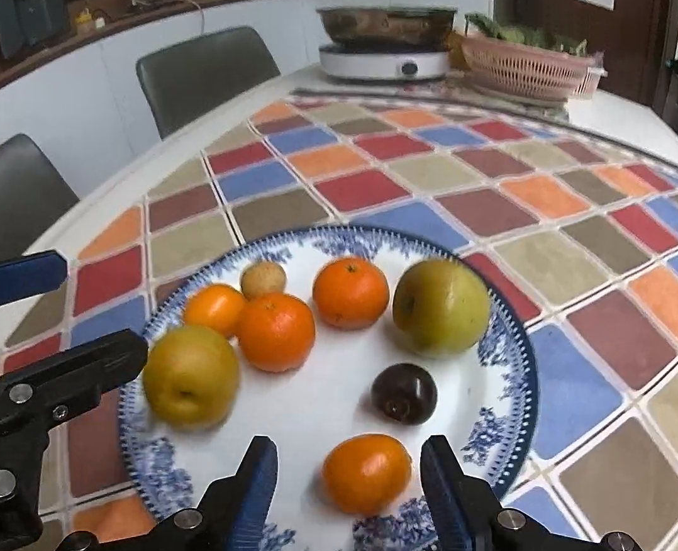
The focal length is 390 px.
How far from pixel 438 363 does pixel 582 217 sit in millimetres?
220

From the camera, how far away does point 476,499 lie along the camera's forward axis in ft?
0.248

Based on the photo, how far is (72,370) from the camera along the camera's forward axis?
87mm

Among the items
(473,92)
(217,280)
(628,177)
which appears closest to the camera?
(217,280)

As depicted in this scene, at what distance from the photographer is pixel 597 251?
10.13 inches

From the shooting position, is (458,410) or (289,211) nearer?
(458,410)

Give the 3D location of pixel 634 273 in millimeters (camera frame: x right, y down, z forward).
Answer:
(227, -12, 238)

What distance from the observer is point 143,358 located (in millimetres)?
110

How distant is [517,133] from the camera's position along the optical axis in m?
0.442

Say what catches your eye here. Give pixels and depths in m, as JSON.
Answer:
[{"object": "small orange", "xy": [366, 473], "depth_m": 0.128}]

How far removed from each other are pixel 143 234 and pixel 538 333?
32.2 centimetres

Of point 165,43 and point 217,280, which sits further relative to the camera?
point 165,43

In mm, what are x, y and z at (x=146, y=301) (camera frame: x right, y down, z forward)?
(-136, 14, 251)

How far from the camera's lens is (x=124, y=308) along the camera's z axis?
0.248 metres

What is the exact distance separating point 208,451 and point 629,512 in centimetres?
20.5

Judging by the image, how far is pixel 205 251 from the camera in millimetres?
287

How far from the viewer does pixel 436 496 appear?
8.7 cm

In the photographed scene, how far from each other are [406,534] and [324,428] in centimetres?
6.3
